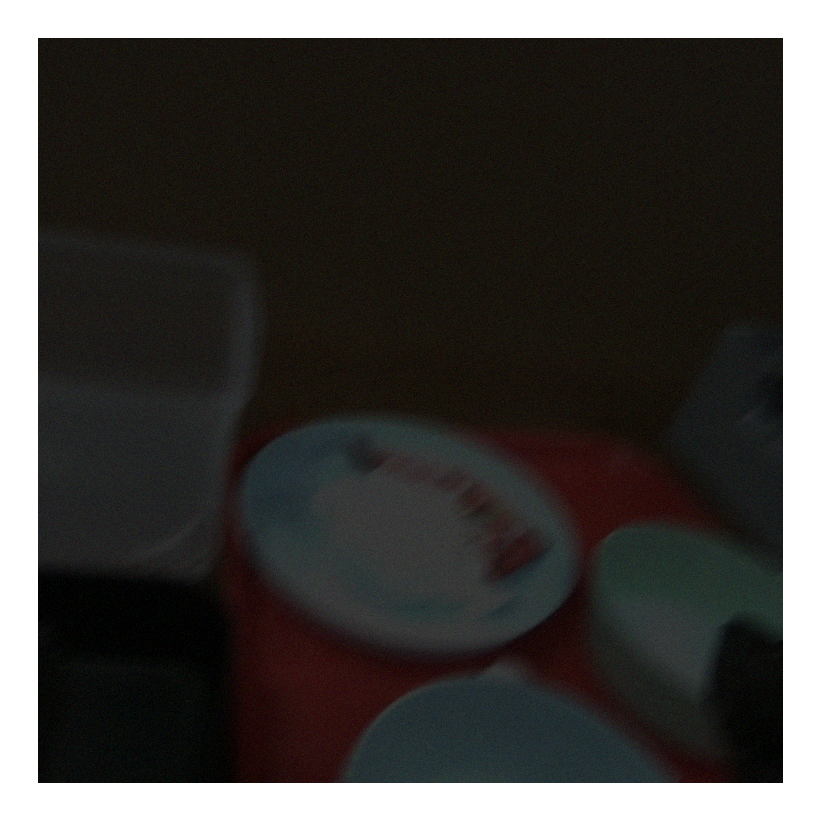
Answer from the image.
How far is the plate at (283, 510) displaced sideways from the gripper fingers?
Should be 57mm to the left.
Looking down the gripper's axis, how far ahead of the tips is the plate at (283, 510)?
Approximately 239mm.
